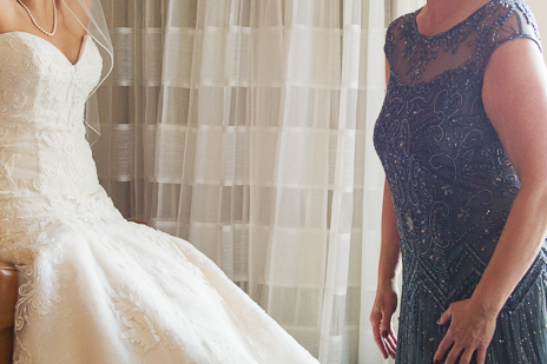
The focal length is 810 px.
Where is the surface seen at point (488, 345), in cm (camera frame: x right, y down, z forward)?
(45, 34, 170)

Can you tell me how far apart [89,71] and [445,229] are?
1.19 m

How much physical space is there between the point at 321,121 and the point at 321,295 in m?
0.60

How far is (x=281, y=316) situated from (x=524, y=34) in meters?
1.54

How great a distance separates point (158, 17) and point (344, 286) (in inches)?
47.2

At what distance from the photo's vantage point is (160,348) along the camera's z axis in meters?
1.84

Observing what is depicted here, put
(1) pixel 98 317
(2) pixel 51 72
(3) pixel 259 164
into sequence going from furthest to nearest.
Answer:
(3) pixel 259 164 → (2) pixel 51 72 → (1) pixel 98 317

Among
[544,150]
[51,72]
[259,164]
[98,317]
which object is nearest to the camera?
[544,150]

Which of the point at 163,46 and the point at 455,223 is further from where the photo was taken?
the point at 163,46

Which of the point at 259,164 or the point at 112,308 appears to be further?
the point at 259,164

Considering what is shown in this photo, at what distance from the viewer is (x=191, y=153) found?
9.57ft

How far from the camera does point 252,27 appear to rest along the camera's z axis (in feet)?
9.34

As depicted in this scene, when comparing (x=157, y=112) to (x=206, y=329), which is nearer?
(x=206, y=329)

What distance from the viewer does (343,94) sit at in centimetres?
272

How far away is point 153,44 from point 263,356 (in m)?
1.37

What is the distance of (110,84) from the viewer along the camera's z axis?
3.02 m

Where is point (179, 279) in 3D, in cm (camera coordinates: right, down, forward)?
(-24, 25, 209)

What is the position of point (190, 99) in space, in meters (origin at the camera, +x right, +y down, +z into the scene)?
(-0.30, -0.30, 2.92)

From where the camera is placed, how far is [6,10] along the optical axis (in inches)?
89.0

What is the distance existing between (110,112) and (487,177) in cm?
171

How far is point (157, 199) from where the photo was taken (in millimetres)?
2958

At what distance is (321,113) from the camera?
2.79 m

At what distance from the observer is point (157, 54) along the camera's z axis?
9.82 feet
